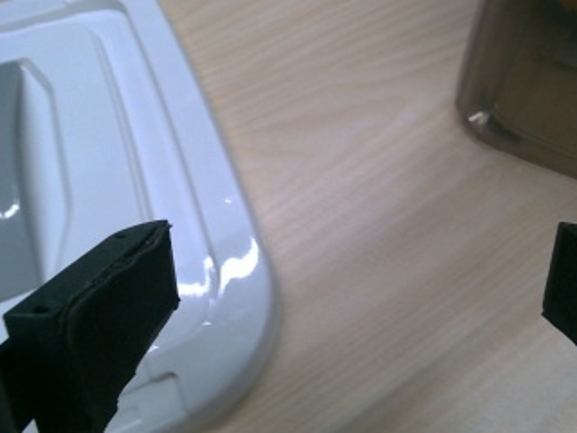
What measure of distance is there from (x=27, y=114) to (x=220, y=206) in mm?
104

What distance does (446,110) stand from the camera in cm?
18.1

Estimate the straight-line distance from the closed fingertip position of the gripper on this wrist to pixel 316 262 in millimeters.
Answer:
39

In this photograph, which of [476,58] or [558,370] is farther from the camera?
[476,58]

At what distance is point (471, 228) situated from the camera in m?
0.151

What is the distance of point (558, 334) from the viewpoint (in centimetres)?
13.0

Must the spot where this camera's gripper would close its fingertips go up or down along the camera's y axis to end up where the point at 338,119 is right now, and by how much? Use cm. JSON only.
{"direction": "up", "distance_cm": 5.3}

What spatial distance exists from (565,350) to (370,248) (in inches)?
3.01

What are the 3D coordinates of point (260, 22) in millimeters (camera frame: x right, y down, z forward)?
(-15, -108, 220)

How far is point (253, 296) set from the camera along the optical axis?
14.2cm

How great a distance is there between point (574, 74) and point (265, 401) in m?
0.210

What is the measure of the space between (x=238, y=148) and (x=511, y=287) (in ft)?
0.410

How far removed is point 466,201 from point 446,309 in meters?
0.048

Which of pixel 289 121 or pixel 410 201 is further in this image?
pixel 289 121

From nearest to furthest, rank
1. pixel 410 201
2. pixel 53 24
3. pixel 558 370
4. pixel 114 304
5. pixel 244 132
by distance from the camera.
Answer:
1. pixel 114 304
2. pixel 558 370
3. pixel 410 201
4. pixel 244 132
5. pixel 53 24

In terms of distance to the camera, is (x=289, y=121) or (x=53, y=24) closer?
(x=289, y=121)

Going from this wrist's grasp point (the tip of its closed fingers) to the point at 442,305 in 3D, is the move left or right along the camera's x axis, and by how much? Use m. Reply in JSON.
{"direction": "right", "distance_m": 0.036}

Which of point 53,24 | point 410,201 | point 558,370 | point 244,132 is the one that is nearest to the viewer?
point 558,370

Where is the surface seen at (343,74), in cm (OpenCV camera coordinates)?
(2.8, -7.2, 19.6)

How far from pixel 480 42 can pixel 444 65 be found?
29 mm

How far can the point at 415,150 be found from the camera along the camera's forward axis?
17.1cm

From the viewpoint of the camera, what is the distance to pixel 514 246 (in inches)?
5.77

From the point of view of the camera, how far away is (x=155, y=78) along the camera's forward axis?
0.646 ft

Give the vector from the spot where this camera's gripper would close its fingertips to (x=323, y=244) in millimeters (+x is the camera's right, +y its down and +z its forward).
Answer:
(-6, 3, 40)

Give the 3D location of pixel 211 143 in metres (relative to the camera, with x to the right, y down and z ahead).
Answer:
(-0.033, -0.032, 0.175)

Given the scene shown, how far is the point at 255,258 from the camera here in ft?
0.490

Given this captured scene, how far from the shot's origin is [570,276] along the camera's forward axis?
0.254ft
